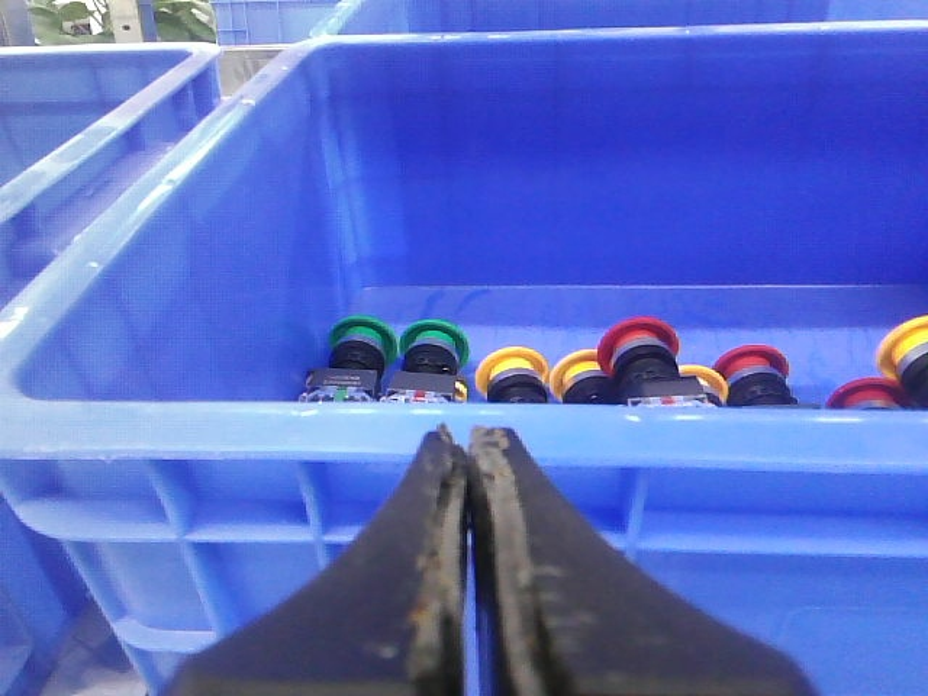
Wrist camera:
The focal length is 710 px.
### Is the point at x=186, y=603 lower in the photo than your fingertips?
yes

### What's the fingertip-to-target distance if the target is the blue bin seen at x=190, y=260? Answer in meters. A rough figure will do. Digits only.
0.17

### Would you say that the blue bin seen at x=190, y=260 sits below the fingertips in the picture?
no

